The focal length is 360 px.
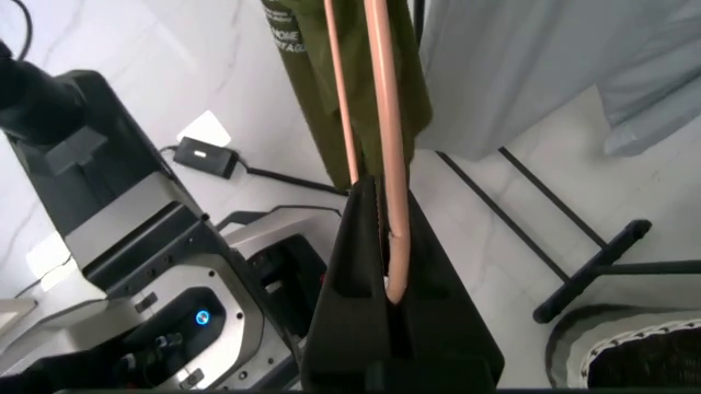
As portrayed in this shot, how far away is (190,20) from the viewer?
4.510 feet

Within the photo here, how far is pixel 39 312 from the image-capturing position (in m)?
1.17

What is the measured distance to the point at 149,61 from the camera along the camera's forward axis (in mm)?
1349

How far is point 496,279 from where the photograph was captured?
0.99m

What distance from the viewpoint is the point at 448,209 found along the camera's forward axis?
1.06 metres

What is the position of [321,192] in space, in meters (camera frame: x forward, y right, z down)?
(1.140, -0.088, -0.005)

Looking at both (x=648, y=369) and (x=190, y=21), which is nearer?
(x=648, y=369)

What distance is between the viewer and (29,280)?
3.949 feet

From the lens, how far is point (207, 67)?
1311mm

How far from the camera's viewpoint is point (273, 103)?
1.24m

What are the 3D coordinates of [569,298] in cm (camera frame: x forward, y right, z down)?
(93.5, 58.5, 28.0)

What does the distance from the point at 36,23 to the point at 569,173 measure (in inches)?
82.15

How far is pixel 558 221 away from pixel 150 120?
138.8 cm

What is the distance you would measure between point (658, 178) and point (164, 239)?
48.76 inches

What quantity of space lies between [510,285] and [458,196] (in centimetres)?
28.8

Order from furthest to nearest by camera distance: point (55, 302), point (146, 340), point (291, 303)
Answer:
point (55, 302) > point (291, 303) > point (146, 340)

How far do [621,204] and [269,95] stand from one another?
3.740 feet

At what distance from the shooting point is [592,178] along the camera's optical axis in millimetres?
1018

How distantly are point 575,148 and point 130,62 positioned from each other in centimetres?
158.9

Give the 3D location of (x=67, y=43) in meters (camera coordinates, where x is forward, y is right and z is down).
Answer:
(1.425, -1.143, -0.607)

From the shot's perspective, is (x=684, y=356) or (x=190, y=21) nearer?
(x=684, y=356)

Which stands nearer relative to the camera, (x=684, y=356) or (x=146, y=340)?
(x=146, y=340)

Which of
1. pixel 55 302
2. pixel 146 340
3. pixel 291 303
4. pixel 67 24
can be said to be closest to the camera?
pixel 146 340
